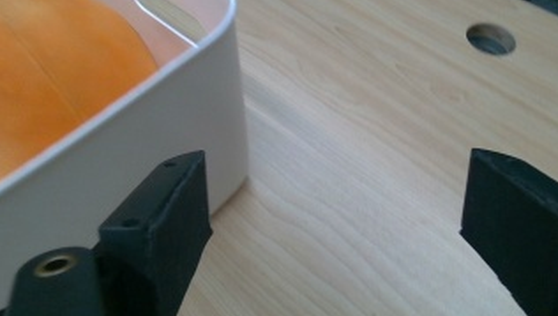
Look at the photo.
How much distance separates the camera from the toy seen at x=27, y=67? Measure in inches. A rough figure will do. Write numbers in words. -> Seven inches.
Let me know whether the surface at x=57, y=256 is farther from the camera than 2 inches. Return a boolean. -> True
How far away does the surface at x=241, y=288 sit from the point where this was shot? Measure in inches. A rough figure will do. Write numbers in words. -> Ten inches.
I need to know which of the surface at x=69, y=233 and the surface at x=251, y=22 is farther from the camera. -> The surface at x=251, y=22.
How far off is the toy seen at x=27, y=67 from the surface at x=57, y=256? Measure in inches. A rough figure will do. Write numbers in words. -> Six inches.
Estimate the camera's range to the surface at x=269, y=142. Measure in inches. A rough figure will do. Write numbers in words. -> Twelve inches.
